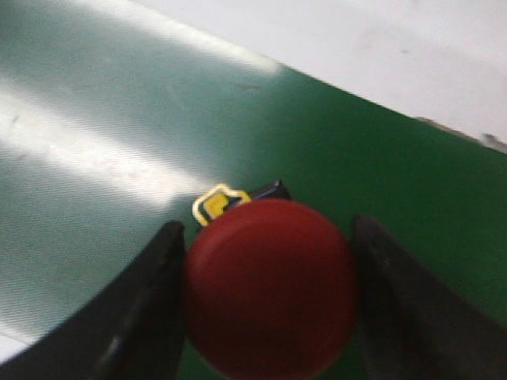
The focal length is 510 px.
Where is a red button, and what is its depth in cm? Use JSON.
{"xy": [272, 279], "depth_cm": 9.6}
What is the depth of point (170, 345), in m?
0.092
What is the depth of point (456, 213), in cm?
23.0
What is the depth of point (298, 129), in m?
0.228
